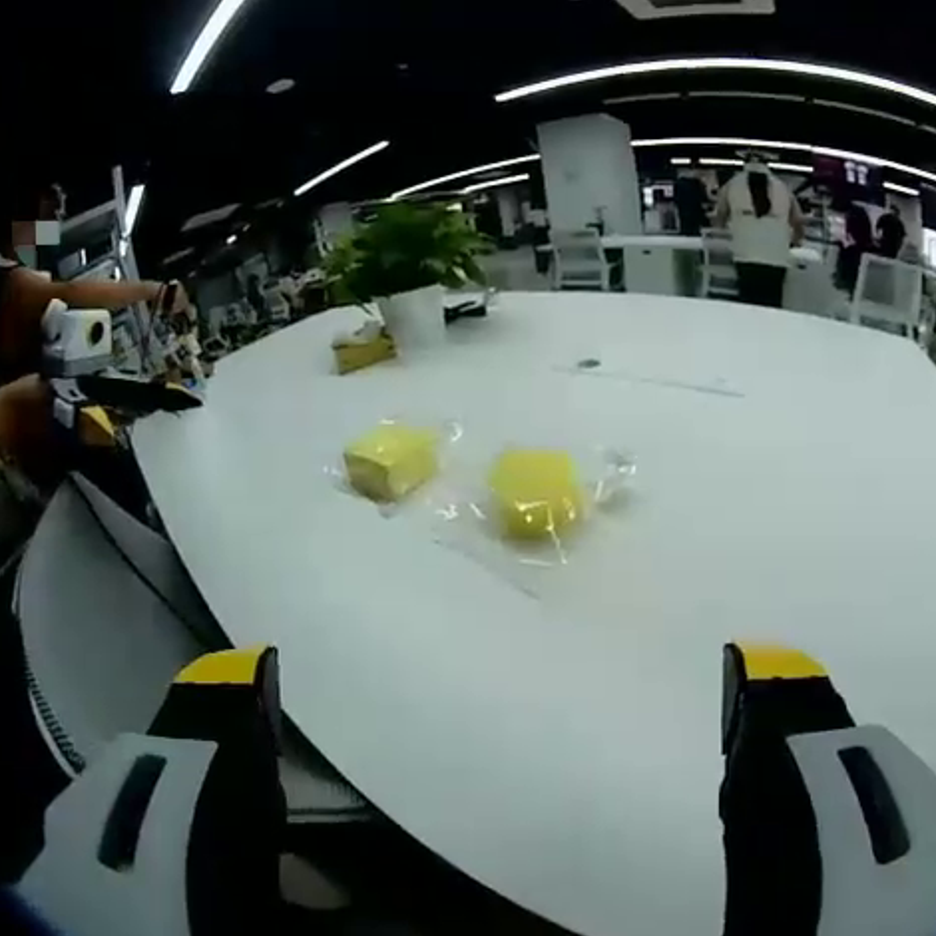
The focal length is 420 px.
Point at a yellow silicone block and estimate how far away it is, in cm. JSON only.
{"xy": [532, 484], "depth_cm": 33.0}
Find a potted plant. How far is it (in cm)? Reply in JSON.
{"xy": [413, 253], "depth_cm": 76.8}
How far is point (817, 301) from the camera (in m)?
2.164
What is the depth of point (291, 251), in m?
4.636
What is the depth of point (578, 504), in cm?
32.4
